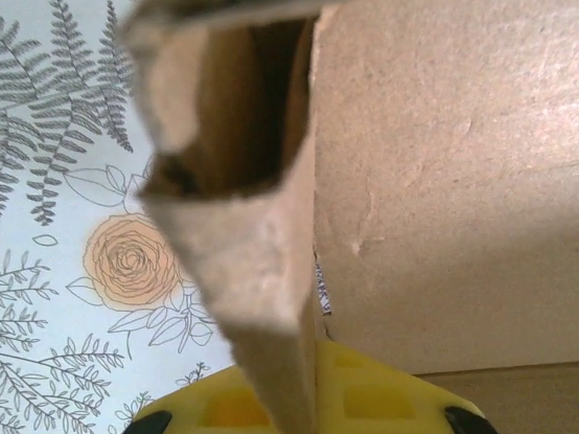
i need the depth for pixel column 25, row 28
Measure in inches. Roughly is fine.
7
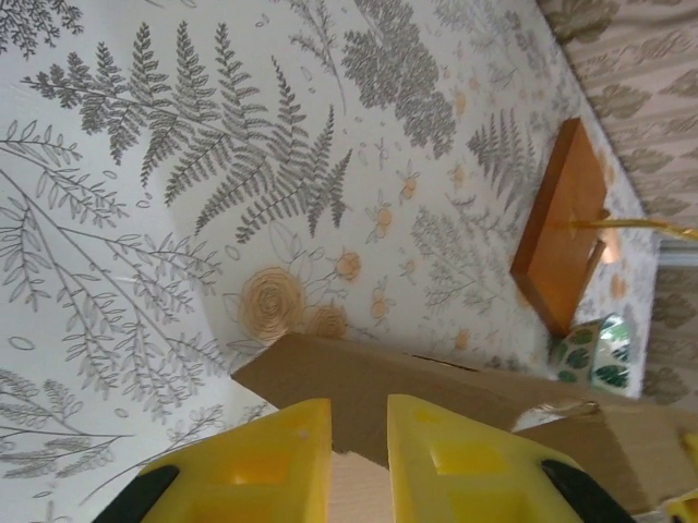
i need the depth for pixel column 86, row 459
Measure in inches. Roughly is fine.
7
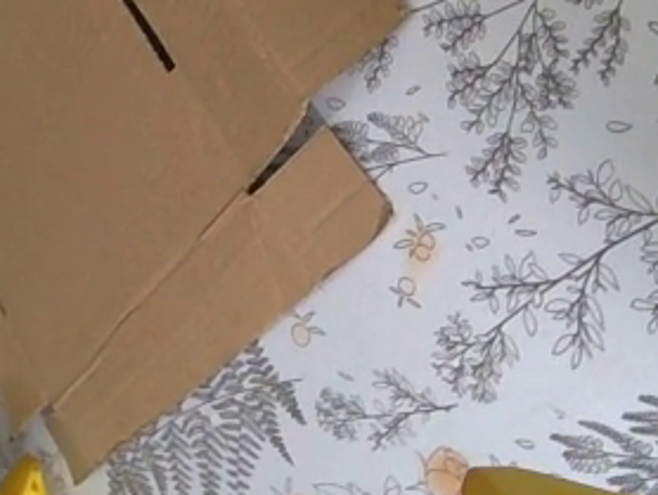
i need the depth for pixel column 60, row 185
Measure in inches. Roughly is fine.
15
